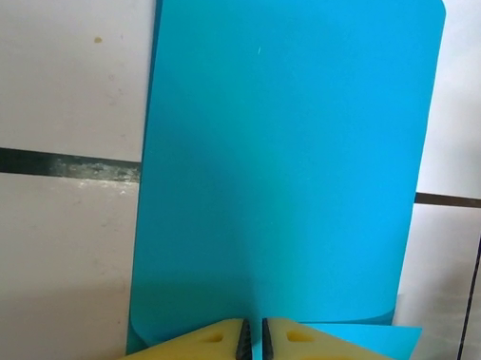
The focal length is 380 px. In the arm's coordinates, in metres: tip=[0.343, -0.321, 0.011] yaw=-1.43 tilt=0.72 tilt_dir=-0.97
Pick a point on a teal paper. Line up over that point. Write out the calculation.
Teal paper: pixel (294, 73)
Spot straight below the gripper: (249, 330)
Error right in the picture ≈ 0.013 m
Error up in the picture ≈ 0.064 m
Picture right, in the arm's axes = (cos(yaw), sin(yaw)) = (cos(-1.43), sin(-1.43)) = (0.140, -0.990)
Picture up, in the arm's axes = (-sin(yaw), cos(yaw)) = (0.990, 0.140)
Move = error right * picture right + error up * picture up = 0.013 * (0.140, -0.990) + 0.064 * (0.990, 0.140) = (0.065, -0.004) m
Goal = tip + move = (0.343, -0.321) + (0.065, -0.004) = (0.408, -0.325) m
Length of the move = sqrt(0.065^2 + (-0.004)^2) = 0.065 m
Lined up before the move (within 0.02 m)? 0.065 >= 0.02, so no
